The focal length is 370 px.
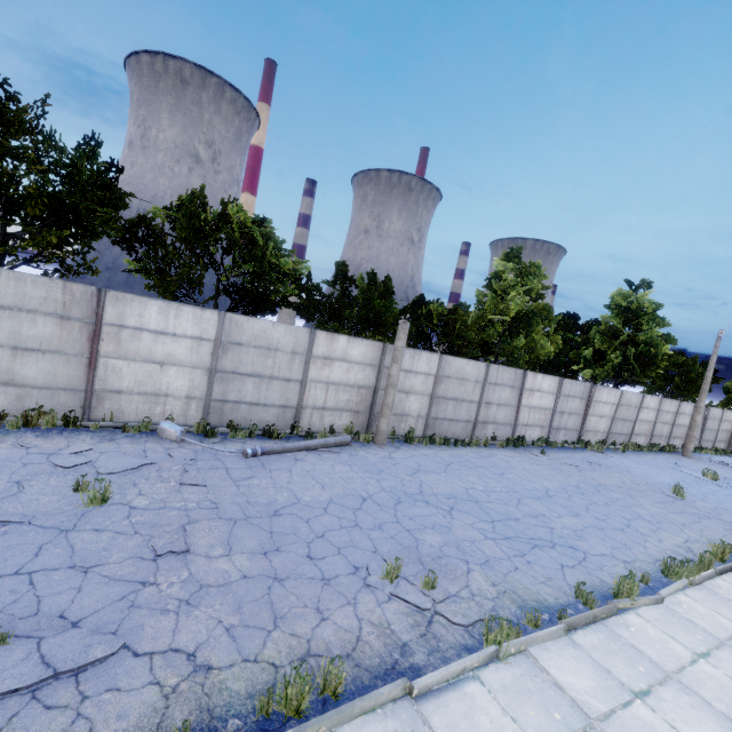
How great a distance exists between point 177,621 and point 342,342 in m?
9.87

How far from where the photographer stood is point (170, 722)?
343 centimetres

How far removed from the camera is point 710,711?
4.77 meters

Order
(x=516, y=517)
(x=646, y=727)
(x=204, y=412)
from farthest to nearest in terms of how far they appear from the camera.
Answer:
(x=204, y=412)
(x=516, y=517)
(x=646, y=727)

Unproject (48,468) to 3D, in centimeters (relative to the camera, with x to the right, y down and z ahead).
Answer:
(-643, 207, 742)

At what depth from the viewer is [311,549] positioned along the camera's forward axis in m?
6.50

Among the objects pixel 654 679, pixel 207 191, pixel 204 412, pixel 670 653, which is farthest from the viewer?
pixel 207 191

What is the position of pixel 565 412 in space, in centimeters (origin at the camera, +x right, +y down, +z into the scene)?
(1123, 261, 2059)

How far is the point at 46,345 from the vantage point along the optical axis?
9.47 metres

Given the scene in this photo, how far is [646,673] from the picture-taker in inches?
205

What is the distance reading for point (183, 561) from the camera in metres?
5.57

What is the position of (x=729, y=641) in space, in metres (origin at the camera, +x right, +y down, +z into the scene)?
(6.25, 4.73, 6.30)

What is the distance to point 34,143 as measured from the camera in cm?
1246

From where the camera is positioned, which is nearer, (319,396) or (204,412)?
(204,412)

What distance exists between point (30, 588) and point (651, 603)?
9.96m

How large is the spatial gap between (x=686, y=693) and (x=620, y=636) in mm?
933

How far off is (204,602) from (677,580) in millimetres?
9569

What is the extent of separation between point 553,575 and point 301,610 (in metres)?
5.11

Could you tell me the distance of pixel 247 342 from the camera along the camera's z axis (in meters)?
11.8

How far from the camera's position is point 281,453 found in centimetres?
1064

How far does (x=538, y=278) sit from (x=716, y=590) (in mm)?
15654

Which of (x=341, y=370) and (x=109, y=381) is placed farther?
(x=341, y=370)
